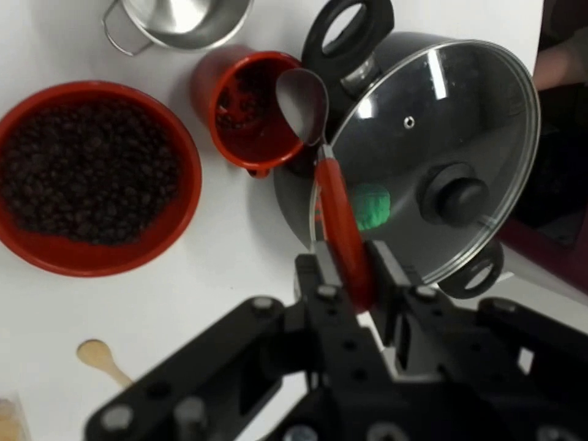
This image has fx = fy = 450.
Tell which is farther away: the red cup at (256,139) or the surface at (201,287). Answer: the surface at (201,287)
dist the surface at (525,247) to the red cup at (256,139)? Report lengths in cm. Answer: 111.5 cm
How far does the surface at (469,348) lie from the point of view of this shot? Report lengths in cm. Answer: 10.1 cm
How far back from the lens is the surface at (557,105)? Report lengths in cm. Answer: 130.6 cm
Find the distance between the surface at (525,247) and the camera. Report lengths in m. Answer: 1.274 m
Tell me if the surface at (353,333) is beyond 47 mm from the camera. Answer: yes
